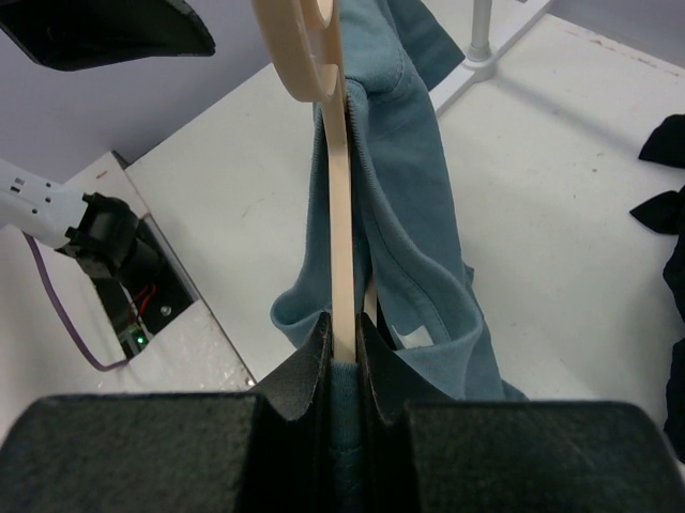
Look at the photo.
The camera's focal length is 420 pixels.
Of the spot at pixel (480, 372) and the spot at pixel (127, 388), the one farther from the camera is the spot at pixel (127, 388).
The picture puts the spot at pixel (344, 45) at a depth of 16 cm.
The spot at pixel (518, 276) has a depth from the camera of 49 cm.
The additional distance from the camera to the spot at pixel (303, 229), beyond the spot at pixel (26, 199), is 17 cm.
